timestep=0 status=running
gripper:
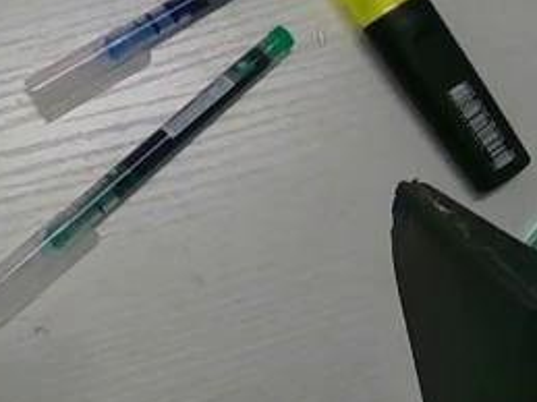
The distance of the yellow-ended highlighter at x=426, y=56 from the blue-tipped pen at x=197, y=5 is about 83 millimeters.
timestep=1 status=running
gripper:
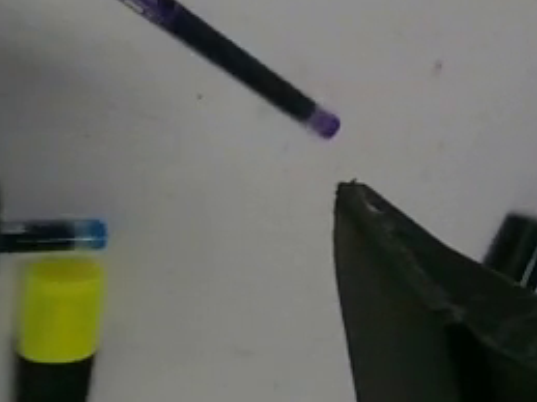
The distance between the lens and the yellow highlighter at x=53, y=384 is 287 millimeters.
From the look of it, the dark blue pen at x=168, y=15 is 257 millimeters from the camera.
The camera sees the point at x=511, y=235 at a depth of 350 millimeters.
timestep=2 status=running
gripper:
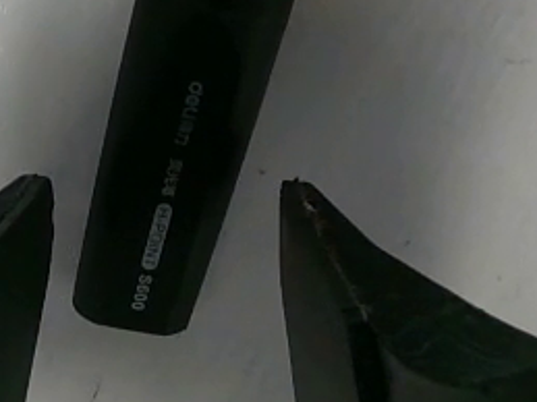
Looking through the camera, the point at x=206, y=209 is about 154 millimeters away.
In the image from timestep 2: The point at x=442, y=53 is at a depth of 163 millimeters.
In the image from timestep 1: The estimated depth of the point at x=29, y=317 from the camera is 277 millimeters.
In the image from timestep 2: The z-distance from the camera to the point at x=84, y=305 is 160 millimeters.
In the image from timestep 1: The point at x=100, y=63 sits 256 millimeters from the camera.
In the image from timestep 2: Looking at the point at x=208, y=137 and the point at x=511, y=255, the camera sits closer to the point at x=208, y=137.
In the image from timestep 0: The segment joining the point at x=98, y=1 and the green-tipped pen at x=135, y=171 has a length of 64 millimeters.
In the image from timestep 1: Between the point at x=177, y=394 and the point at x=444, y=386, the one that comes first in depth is the point at x=444, y=386.
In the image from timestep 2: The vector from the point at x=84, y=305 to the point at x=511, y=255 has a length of 92 millimeters.
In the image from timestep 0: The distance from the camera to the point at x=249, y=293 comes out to 283 millimeters.
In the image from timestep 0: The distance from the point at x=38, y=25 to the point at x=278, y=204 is 106 millimeters.
